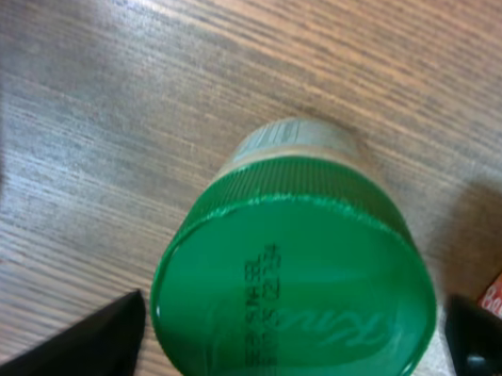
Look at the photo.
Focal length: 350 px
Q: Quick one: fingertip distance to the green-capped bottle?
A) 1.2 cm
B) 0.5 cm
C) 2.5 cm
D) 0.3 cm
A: C
